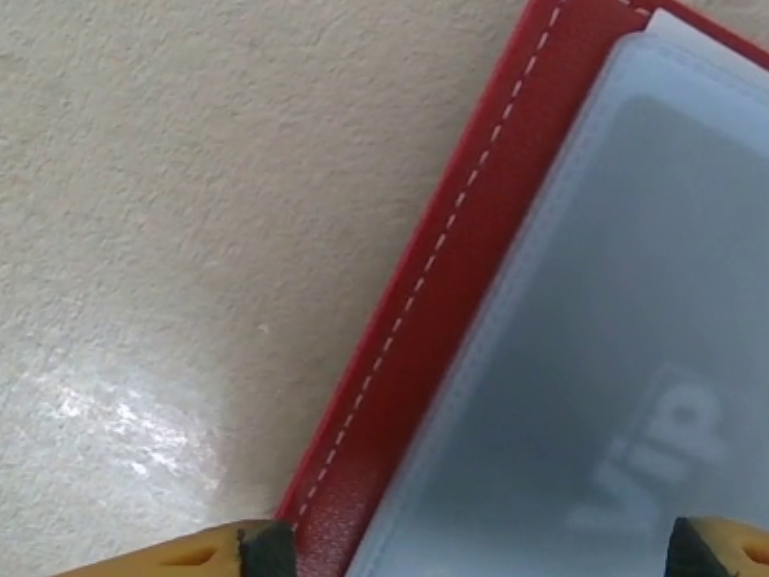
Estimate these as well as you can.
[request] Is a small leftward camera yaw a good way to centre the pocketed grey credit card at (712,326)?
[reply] no
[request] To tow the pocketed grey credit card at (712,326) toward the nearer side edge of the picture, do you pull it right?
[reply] yes
